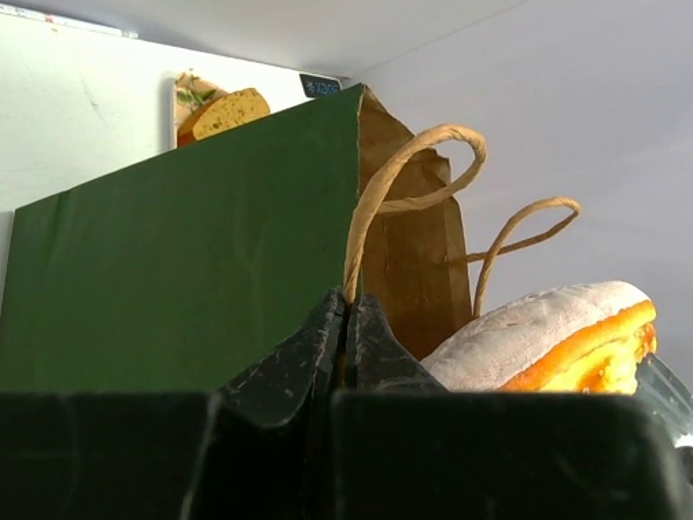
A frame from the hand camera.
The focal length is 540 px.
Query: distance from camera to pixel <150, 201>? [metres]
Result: 0.263 m
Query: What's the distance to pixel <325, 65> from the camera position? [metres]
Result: 0.754 m
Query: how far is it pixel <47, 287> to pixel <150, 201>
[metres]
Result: 0.096 m
